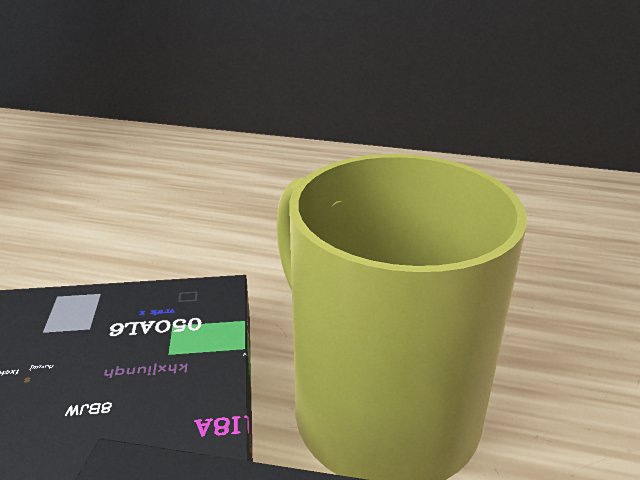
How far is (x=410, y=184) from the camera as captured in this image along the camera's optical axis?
0.796ft

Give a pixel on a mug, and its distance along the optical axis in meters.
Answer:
(393, 325), 0.185 meters

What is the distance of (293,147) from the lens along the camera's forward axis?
0.486m

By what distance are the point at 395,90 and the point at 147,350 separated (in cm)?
29.1

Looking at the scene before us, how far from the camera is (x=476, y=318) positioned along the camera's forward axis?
0.190 meters

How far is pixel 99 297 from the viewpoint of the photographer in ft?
0.921

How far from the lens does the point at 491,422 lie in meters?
0.255

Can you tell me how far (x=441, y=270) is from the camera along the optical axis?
0.174 meters

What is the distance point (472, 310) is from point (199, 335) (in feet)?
0.403

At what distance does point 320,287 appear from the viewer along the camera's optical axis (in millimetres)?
192

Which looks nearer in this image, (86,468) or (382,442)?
(86,468)

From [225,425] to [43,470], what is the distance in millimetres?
61

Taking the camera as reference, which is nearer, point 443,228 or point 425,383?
point 425,383

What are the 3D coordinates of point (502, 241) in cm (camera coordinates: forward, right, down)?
(21.8, 6.5, 0.1)

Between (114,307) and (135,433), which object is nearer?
(135,433)

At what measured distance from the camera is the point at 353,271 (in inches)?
7.08

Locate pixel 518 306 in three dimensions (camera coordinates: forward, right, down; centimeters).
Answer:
(31.9, 10.3, 3.5)

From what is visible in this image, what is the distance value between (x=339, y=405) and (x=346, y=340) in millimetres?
31
